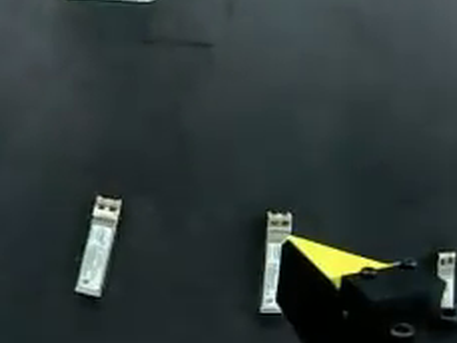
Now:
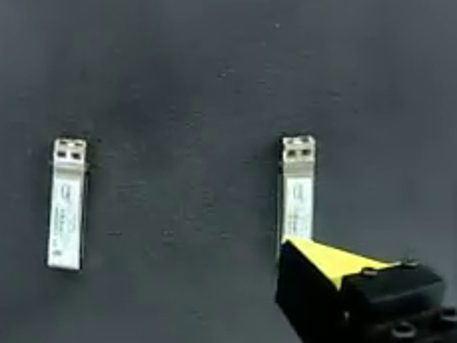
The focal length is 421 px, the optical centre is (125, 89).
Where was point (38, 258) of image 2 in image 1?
[67, 285]
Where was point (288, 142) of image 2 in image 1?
[271, 215]
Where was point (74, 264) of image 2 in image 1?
[97, 292]
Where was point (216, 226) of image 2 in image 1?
[213, 275]
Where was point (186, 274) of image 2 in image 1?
[185, 311]
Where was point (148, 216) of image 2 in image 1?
[161, 262]
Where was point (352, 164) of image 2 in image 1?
[325, 237]
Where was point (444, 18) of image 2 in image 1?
[408, 130]
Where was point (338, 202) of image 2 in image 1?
hidden
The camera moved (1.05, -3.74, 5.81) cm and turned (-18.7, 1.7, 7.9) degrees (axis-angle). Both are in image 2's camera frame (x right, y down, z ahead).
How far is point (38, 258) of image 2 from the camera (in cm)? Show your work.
Same point in image 1: (67, 285)
Lens distortion: too large to triangulate
Depth ≈ 17.7 cm
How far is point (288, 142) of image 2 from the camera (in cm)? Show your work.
Same point in image 1: (271, 215)
Lens distortion: too large to triangulate
Depth ≈ 16.7 cm
